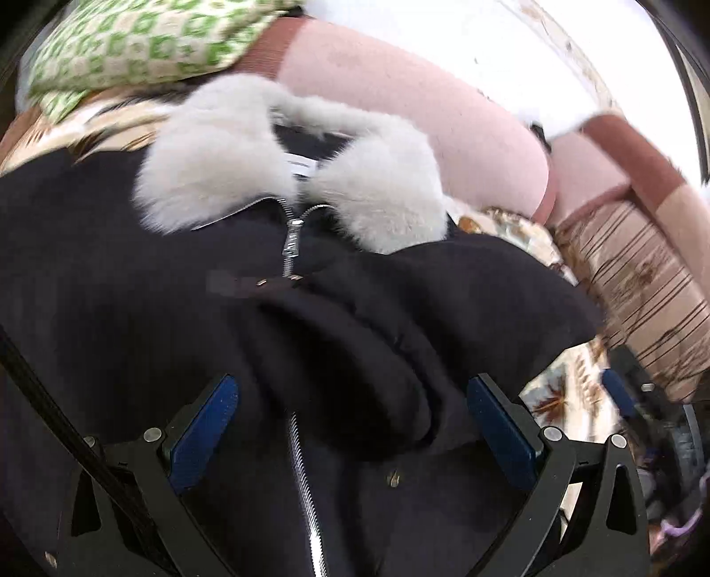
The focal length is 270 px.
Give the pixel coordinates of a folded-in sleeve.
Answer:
(377, 354)

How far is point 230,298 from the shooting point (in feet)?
0.601

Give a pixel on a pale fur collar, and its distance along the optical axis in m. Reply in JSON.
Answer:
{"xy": [248, 146], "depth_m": 0.205}

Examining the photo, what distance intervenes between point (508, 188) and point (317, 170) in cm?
46.5

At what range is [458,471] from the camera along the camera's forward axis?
0.160 m

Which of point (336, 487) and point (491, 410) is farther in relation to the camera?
point (336, 487)

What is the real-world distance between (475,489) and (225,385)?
0.613ft

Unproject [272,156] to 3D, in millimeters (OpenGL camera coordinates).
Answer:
(-75, 131, -222)

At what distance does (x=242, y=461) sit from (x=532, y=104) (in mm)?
1002

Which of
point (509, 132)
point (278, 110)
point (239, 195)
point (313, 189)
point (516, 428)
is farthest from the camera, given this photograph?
point (509, 132)

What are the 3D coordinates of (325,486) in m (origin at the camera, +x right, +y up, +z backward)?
(-0.018, -0.117, -0.139)

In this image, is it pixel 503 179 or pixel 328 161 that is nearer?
pixel 328 161

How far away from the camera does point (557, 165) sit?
23.10 inches

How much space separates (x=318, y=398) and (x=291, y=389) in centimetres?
1.7

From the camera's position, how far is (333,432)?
158 mm

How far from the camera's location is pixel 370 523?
0.122 metres

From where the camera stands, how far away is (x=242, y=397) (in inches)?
5.87

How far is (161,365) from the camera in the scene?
0.435ft

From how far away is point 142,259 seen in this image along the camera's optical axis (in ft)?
0.519
